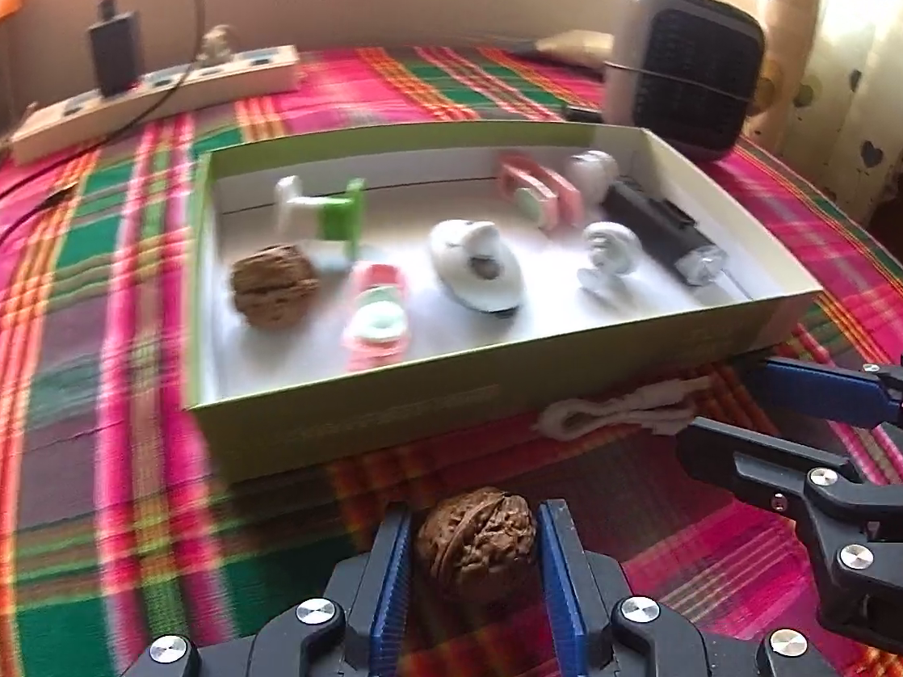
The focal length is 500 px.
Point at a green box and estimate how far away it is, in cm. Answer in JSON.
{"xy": [261, 427], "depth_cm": 11.3}
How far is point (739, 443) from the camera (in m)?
0.119
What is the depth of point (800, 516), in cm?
9.8
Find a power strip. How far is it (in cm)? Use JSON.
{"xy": [270, 70], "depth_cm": 30.3}
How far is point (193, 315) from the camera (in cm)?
12.1
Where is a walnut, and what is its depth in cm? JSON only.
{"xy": [476, 544], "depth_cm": 10.4}
